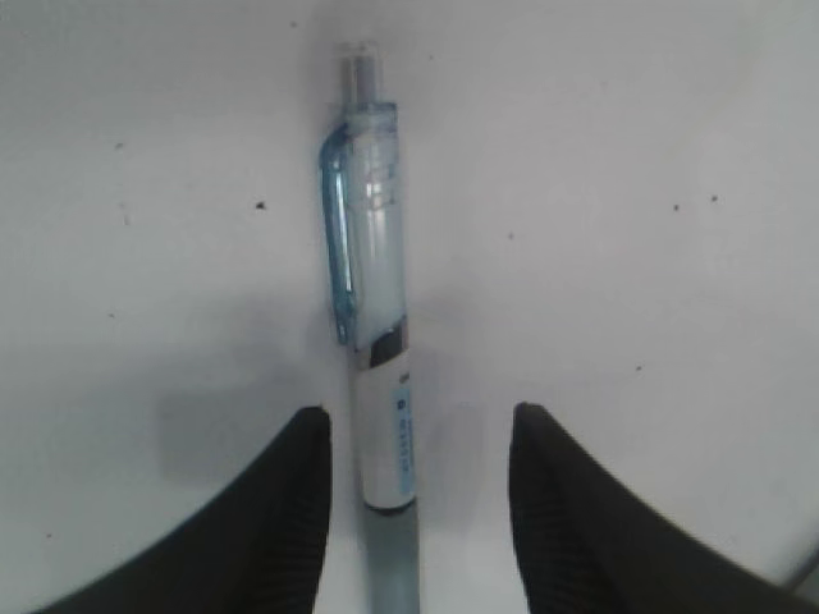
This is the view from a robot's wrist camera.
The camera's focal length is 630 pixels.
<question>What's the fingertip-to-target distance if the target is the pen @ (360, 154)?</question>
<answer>It measures 0.058 metres.</answer>
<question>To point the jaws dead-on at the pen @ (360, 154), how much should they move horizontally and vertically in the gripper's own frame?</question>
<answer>Go 0.012 metres left and 0.053 metres up.</answer>
